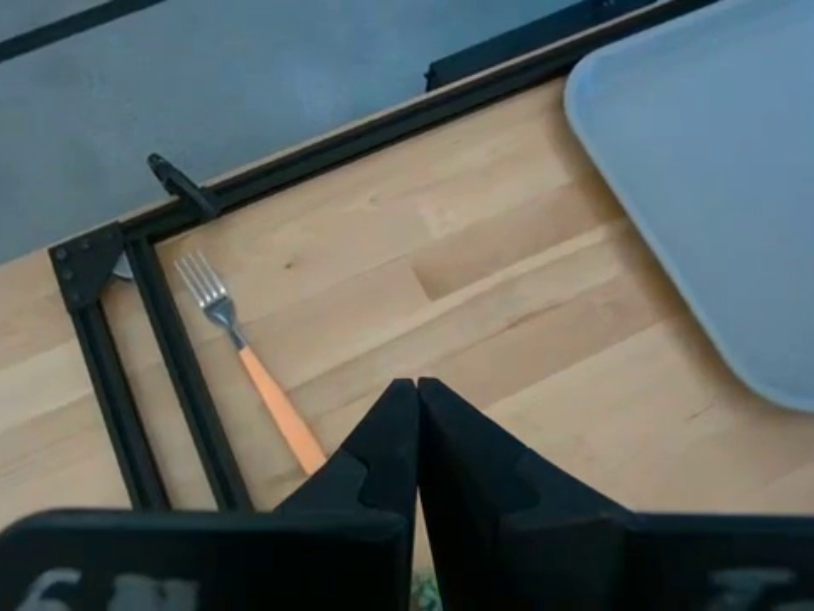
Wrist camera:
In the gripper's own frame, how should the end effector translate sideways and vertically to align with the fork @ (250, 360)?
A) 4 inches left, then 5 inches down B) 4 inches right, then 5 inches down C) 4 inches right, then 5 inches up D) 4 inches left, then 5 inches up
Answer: A)
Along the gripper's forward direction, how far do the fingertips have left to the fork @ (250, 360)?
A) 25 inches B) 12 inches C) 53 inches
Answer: B)
